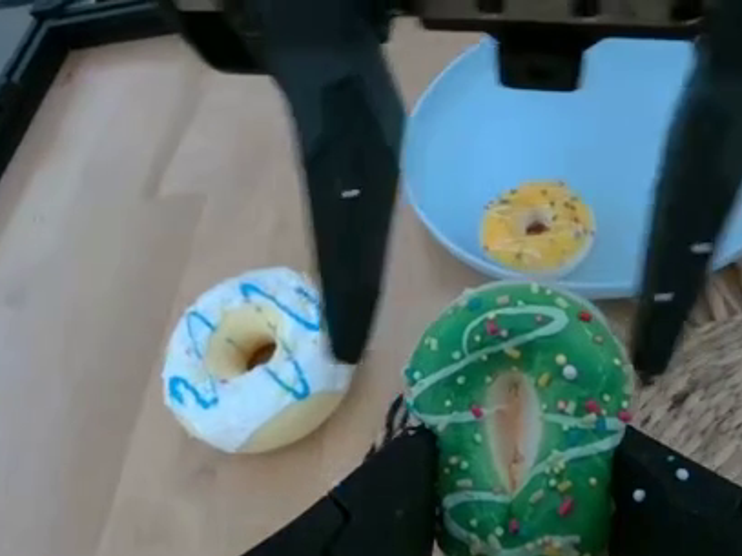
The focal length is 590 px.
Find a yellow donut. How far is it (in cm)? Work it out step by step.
Location: (536, 230)
Endpoints: (482, 227), (593, 227)
Span in pixels = 593 - 482 = 111 px
Physical span ≈ 4.5 cm
Distance from the camera = focal length * physical span / span in pixels = 590 * 4.5 / 111 = 23.9 cm
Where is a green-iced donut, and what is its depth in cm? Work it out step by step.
Location: (516, 372)
Endpoints: (424, 421), (611, 453)
Span in pixels = sqrt((611 - 424)^2 + (453 - 421)^2) = 190 px
Physical span ≈ 3.0 cm
Distance from the camera = focal length * physical span / span in pixels = 590 * 3.0 / 190 = 9.3 cm
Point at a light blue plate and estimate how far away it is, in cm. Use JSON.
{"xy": [496, 137], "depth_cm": 28.6}
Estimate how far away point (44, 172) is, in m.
0.376
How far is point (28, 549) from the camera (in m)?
0.252
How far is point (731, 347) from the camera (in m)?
0.223
